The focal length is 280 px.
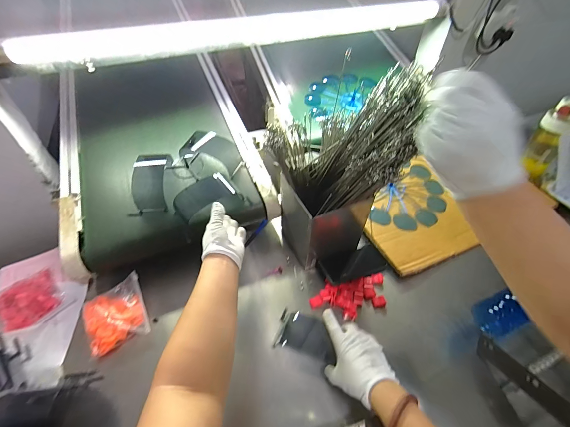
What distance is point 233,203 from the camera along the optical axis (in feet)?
2.296

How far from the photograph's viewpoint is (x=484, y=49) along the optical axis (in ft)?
3.359

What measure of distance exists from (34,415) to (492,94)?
754 millimetres

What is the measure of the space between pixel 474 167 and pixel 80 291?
0.795 m

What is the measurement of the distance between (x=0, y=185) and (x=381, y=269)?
1699 mm

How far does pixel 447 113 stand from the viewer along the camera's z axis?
0.893 ft

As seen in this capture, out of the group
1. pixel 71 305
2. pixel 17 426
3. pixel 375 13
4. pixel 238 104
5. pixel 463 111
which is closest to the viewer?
pixel 463 111

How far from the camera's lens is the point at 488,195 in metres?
0.285

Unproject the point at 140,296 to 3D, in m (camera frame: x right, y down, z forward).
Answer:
(-0.318, 0.182, 0.626)

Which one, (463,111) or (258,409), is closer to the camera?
(463,111)

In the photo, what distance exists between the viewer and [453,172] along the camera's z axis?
0.290m

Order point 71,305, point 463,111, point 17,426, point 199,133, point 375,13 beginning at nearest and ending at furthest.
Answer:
1. point 463,111
2. point 17,426
3. point 71,305
4. point 199,133
5. point 375,13

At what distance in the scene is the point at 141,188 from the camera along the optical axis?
2.249 ft

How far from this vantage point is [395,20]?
891mm

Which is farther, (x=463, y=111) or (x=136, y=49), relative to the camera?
(x=136, y=49)

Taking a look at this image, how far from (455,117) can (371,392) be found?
39.9 centimetres

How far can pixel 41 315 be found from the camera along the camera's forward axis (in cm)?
60.7

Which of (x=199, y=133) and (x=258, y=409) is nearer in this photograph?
(x=258, y=409)

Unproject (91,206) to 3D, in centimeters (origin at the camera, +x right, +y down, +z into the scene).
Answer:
(-45.5, -1.7, 67.1)

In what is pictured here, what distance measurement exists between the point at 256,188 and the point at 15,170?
1380 millimetres

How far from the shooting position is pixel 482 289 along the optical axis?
58.6 cm

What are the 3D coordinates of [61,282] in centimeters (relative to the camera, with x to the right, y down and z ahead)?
(-52.1, 16.0, 66.3)

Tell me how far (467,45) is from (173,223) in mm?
1158
